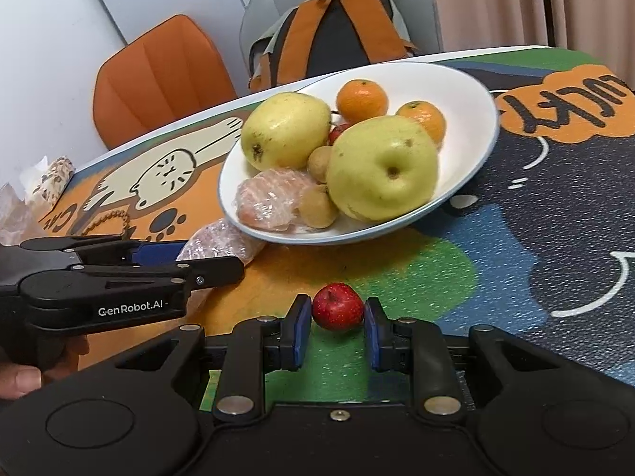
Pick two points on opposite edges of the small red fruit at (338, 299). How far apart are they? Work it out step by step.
Actual span ≈ 2.1 cm
Edges: (337, 331), (339, 282)
Span in pixels = sqrt((339 - 337)^2 + (331 - 282)^2) = 49 px
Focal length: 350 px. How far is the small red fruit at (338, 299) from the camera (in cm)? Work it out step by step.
Depth = focal length * actual span / span in pixels = 350 * 2.1 / 49 = 15.0 cm
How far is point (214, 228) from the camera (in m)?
0.246
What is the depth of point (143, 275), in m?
0.159
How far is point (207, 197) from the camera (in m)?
0.323
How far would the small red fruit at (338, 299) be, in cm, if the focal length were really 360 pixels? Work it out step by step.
Depth = focal length * actual span / span in pixels = 360 * 2.1 / 49 = 15.4 cm
